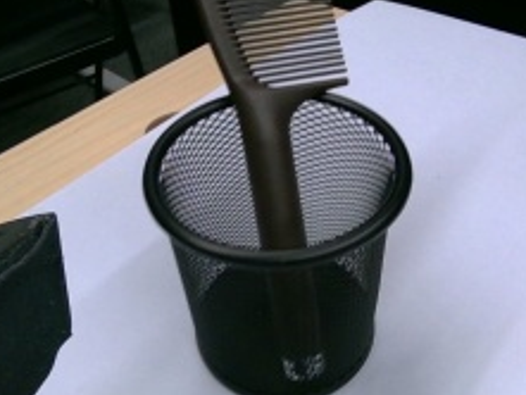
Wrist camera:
Of the two, the cup seen at (279, 267) and the spot at (155, 329), the one nearest the camera is the cup seen at (279, 267).
distance from the spot at (248, 127) to the spot at (465, 91) is roughly 26 centimeters
In camera coordinates, the spot at (489, 49) has a depth of 43 centimeters.
The spot at (155, 329) and the cup seen at (279, 267) are 12 centimeters apart.
In camera coordinates, the spot at (303, 134) has a depth of 22 centimeters.
From where the picture was taken, the spot at (248, 127) is about 19 centimeters away.
Seen from the camera, the spot at (125, 272) lies at a depth of 27 centimeters.
Looking through the camera, the spot at (324, 291) is about 17 centimeters away.
